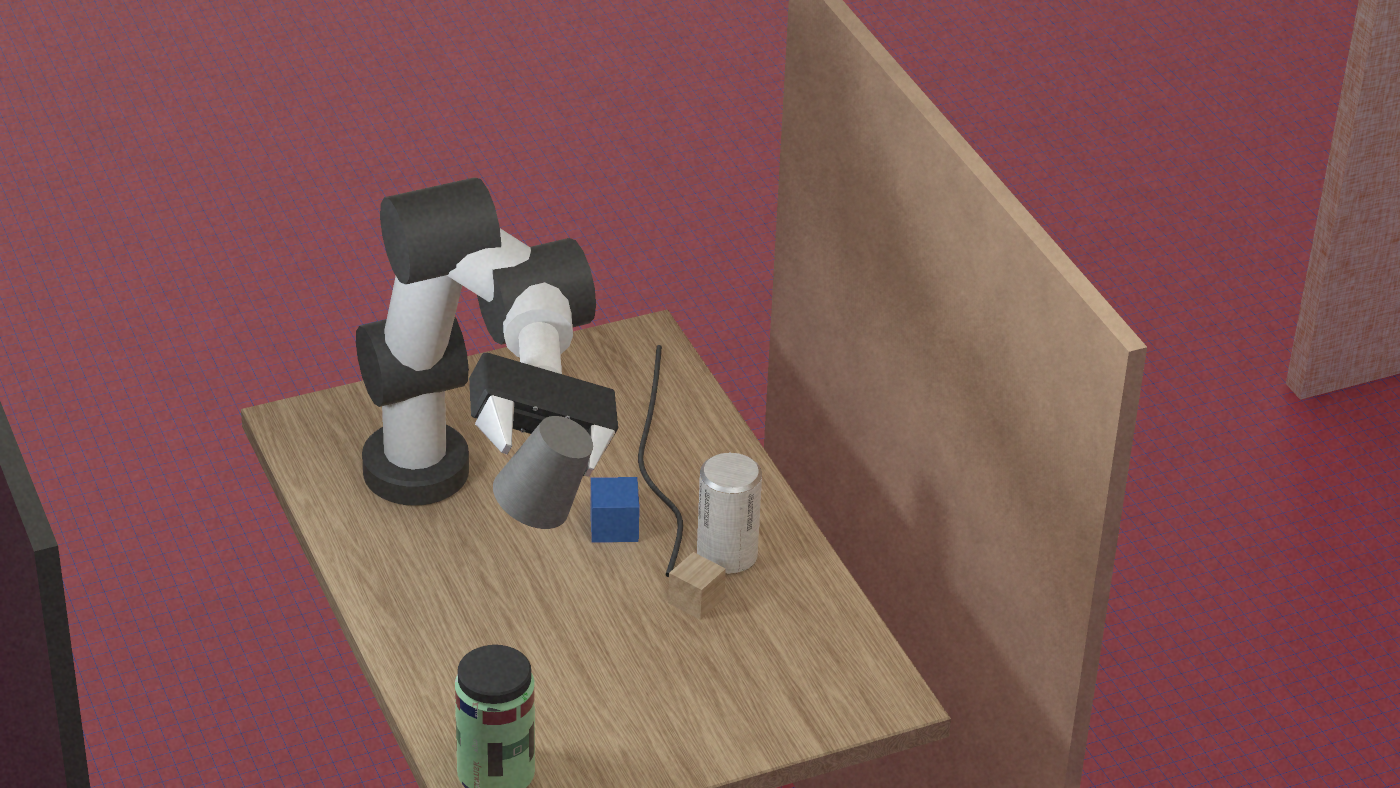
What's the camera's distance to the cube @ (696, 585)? ~3.21 metres
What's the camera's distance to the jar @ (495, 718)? ~2.94 metres
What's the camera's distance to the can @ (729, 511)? ~3.23 metres
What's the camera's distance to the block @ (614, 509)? ~3.29 metres
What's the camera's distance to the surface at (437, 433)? ~3.34 metres
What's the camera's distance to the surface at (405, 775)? ~4.06 metres
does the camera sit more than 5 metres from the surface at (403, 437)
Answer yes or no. No
